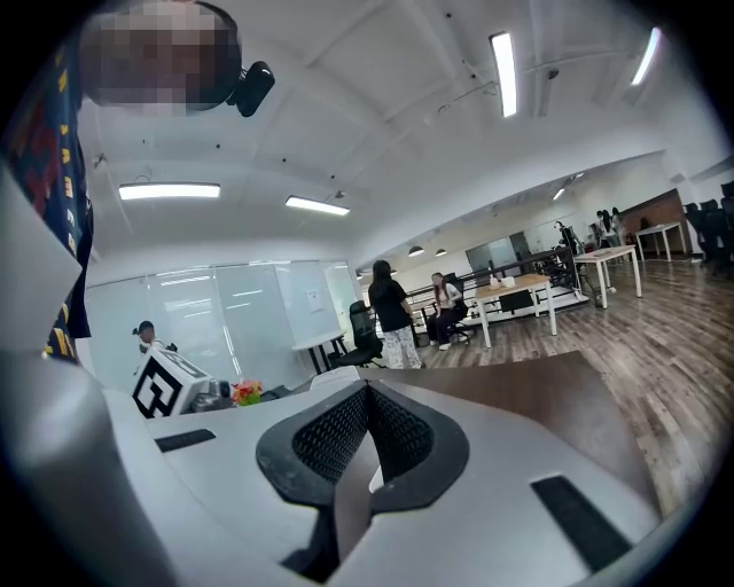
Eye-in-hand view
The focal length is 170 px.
Is the spot at x=313, y=302 nearer to the point the photo was taken from than the spot at x=224, y=225? Answer: no
how far the spot at x=290, y=165 from the spot at x=501, y=167 Answer: approximately 3.76m
Find the depth of the spot at x=501, y=167. Answer: approximately 2.26m
Measure the spot at x=224, y=225 to the spot at x=313, y=302, straight line. Answer: approximately 2.28m
How far does the spot at x=447, y=342 sit from the spot at x=258, y=326? Answer: approximately 3.12m
Estimate the camera's range to the spot at x=260, y=175. Answer: approximately 2.23m
How far into the scene is the spot at x=258, y=326, counting from the camera? Answer: approximately 2.61m
